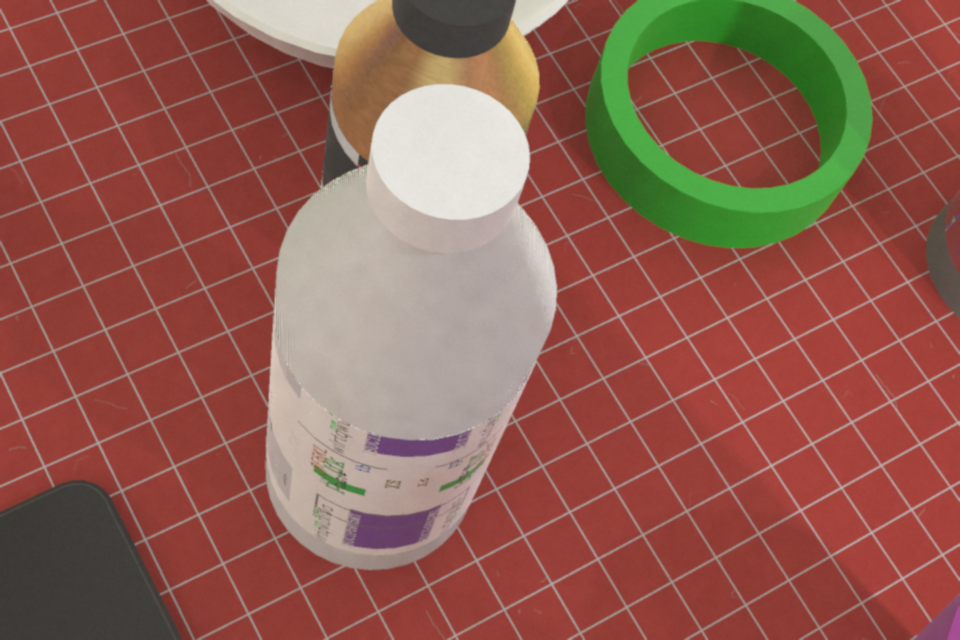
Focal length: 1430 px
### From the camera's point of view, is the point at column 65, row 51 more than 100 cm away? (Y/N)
N

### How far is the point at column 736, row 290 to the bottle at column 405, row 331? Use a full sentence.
The bottle at column 405, row 331 lies at a distance from the point at column 736, row 290 of about 20.7 cm.

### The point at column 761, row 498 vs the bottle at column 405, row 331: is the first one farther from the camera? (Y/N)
Y

